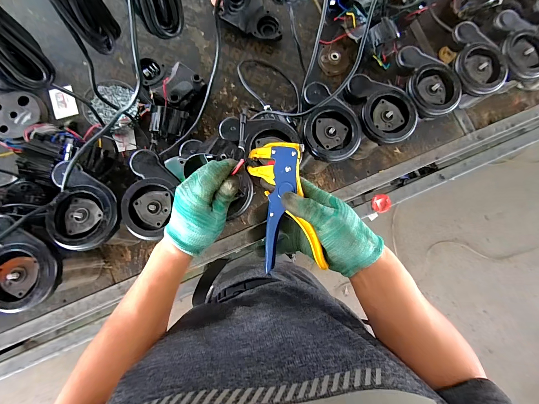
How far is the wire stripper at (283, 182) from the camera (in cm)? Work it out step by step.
Edges: (298, 143), (320, 269)
Real size ≈ 16.8 cm
Apparent size = √((320 - 298)² + (269 - 143)²) = 128 px
Focal length ≈ 250 px
Distance from the camera = focal length · real size / apparent size = 250 · 16.8 / 128 = 32.8 cm
